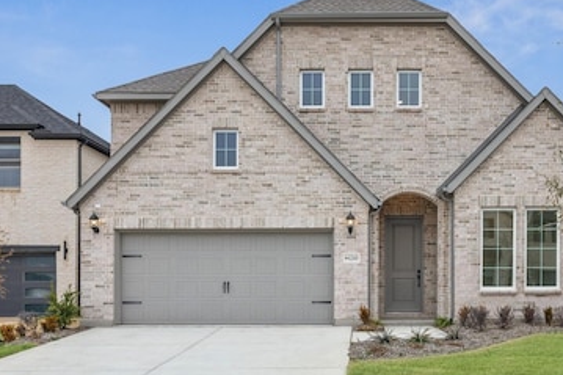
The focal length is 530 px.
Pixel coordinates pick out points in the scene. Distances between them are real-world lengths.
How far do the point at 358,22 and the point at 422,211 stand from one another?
18.7ft

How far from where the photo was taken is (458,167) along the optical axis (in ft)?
47.1

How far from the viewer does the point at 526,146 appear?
12.7 m

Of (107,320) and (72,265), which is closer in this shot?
(107,320)

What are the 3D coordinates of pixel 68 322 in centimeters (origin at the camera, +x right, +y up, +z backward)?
(-521, -338, -1399)

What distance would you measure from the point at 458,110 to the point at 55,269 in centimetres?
1344

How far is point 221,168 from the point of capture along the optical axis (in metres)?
14.0

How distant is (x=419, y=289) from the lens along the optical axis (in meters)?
14.6

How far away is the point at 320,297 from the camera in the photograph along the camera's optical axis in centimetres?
1357

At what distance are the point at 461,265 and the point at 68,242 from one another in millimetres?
12292

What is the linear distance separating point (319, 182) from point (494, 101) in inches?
225

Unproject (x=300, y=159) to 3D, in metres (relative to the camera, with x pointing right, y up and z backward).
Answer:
(0.53, 0.72, -13.64)

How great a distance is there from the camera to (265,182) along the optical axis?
13.8 meters

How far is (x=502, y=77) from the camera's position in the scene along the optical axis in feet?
47.4

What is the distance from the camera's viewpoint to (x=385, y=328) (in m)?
12.6

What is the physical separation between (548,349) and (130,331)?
31.3ft

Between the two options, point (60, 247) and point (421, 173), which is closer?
point (421, 173)

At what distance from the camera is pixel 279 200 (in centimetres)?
1370

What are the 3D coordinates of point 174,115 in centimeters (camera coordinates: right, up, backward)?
(-264, 183, -1417)

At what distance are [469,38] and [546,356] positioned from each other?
928cm

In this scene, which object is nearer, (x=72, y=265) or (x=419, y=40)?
(x=419, y=40)
